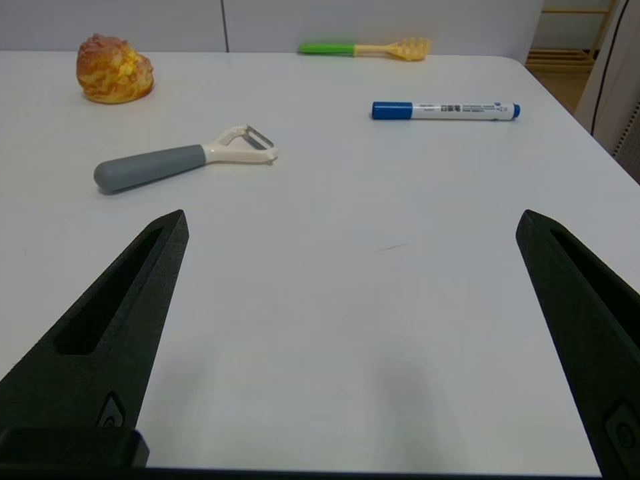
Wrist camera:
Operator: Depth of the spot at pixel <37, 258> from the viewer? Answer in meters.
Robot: About 0.28 meters.
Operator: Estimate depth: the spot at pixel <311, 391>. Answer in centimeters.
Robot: About 21 centimeters.
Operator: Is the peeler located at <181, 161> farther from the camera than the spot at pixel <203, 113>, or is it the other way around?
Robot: The spot at pixel <203, 113>.
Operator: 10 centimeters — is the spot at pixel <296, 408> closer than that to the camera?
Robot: No.
